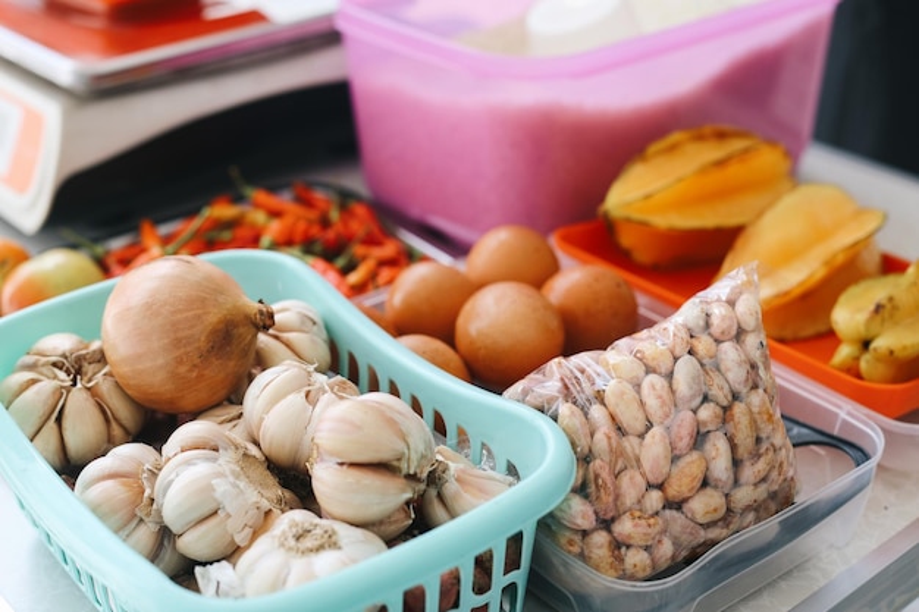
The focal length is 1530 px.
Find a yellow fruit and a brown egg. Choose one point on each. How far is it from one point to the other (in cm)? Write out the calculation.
Yellow fruit: pixel (693, 194), depth ≈ 80.1 cm
Brown egg: pixel (508, 332), depth ≈ 65.6 cm
Gap in the image plane ≈ 12.3 cm
Depth gap = 80.1 - 65.6 = 14.5 cm
Total distance = √(gap in the image plane² + depth gap²) = √(12.3² + 14.5²) = 19.0 cm
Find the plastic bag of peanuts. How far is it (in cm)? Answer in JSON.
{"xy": [668, 436], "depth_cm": 56.3}
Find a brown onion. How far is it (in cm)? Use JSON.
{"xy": [181, 333], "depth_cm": 59.0}
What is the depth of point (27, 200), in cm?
84.6
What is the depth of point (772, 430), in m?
0.588
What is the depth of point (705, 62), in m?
0.834
